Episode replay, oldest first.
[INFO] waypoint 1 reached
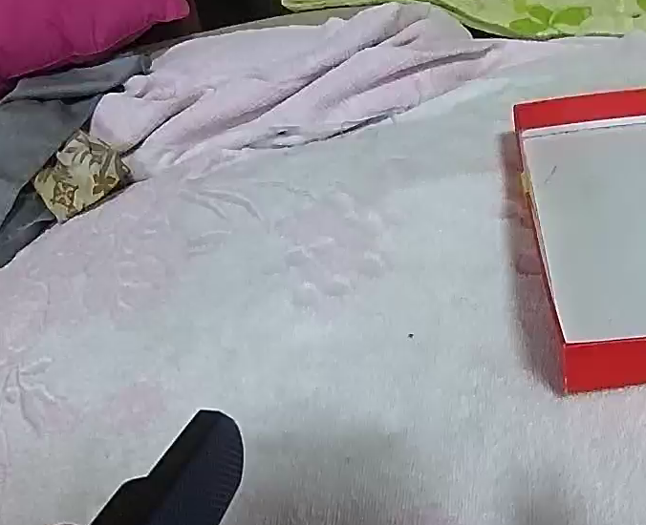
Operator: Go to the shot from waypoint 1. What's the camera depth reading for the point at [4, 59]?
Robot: Roughly 27.2 inches.
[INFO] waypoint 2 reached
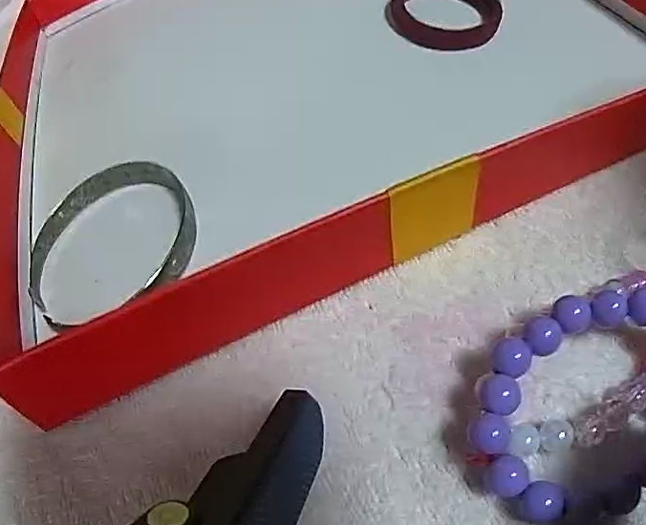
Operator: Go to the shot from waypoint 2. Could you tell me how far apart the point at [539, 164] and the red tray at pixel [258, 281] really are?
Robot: Roughly 3.2 inches.
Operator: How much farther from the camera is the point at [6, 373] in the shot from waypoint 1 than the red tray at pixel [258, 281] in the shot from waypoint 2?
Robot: 10.3 inches.
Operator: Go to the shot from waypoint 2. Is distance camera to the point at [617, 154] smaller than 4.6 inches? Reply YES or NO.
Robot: NO.
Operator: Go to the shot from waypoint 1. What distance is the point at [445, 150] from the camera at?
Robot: Roughly 18.0 inches.
